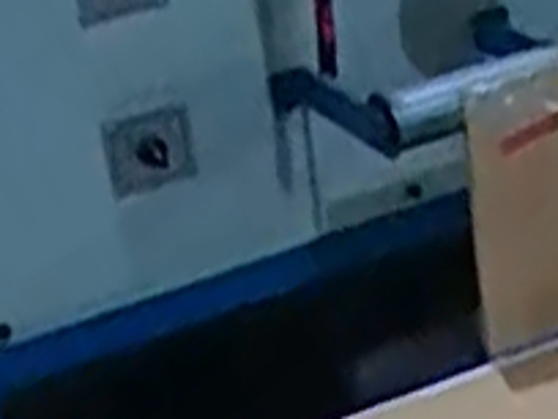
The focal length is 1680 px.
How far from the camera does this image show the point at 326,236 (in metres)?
1.73

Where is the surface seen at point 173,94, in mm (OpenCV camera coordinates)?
(-105, -115, 1681)

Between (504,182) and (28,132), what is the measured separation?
0.78 meters

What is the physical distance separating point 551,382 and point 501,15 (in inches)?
29.70

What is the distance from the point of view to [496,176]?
1.01m

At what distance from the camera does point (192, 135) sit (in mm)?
1696

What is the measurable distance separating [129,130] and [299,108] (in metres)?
0.17

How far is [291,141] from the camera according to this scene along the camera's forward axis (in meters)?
1.69

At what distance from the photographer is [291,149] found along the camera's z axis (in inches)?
66.46

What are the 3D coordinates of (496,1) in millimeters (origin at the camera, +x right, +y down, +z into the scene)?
(219, -209, 1673)

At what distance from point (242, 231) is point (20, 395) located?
0.928ft

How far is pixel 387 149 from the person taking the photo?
1655 mm

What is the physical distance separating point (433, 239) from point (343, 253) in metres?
0.10

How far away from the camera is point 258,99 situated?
66.55 inches

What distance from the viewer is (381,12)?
1800 millimetres

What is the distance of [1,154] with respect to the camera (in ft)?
5.60

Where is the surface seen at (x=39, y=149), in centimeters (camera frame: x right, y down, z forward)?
(-23.9, -6.1, 170.0)
